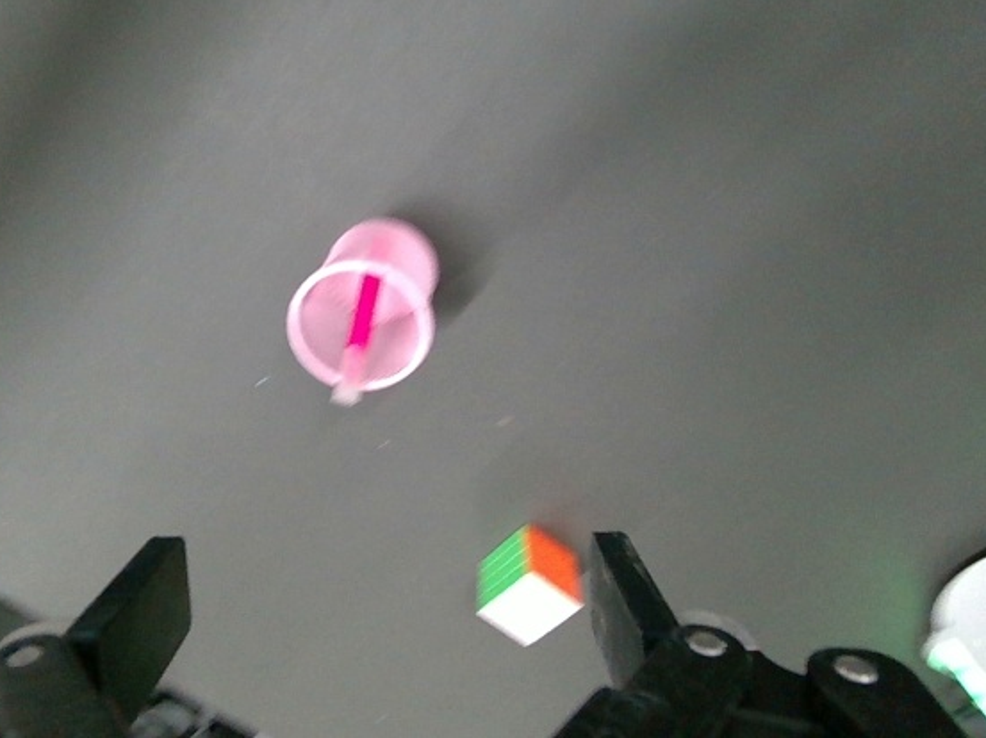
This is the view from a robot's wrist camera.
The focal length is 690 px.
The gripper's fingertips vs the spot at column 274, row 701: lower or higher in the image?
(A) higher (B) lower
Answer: A
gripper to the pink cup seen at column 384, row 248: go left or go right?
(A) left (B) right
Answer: A
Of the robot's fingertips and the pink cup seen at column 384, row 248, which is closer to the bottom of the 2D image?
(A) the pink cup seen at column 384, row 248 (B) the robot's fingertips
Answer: B
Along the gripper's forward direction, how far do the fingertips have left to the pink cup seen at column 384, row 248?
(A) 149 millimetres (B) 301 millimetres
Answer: B
